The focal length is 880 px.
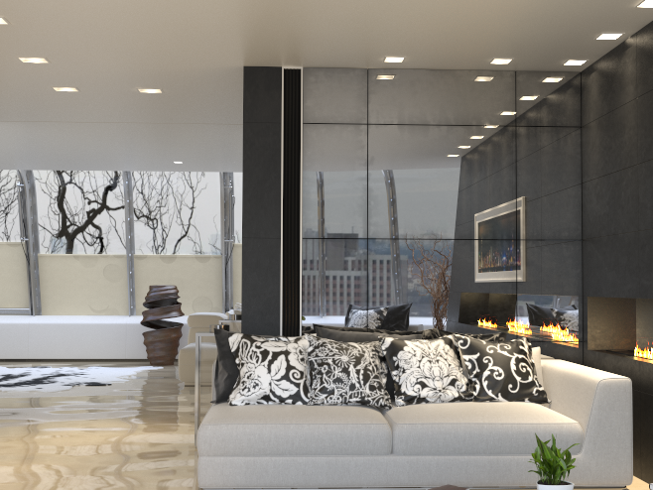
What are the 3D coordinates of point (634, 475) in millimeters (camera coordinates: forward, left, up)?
(5733, -2008, -1504)

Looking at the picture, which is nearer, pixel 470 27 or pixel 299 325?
pixel 470 27

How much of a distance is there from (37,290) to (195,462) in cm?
915

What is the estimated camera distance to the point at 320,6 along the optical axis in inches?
207

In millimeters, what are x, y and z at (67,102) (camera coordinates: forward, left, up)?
(8067, 2369, 1305)

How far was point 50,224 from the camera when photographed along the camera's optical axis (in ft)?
46.6

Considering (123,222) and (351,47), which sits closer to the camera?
(351,47)

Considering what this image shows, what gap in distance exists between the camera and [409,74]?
6.76 meters

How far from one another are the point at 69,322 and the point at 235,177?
3520 millimetres

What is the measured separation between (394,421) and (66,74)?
12.6 ft

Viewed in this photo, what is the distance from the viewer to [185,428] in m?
7.54

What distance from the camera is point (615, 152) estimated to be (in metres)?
6.10

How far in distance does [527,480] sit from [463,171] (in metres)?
2.48

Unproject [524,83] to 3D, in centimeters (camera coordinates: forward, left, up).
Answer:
(680, -153, 124)

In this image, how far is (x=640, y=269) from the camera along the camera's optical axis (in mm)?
5665

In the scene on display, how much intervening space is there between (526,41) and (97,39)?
9.56 feet

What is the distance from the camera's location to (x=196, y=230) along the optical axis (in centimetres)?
1434

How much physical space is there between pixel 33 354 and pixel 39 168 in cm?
320

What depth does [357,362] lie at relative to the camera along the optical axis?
582 cm

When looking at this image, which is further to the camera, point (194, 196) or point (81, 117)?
point (194, 196)

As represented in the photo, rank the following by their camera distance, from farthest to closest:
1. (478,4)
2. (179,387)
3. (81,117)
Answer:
(179,387) > (81,117) > (478,4)

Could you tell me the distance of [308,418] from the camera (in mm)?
5299

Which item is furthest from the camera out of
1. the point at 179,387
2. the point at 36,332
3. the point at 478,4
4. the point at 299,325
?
the point at 36,332
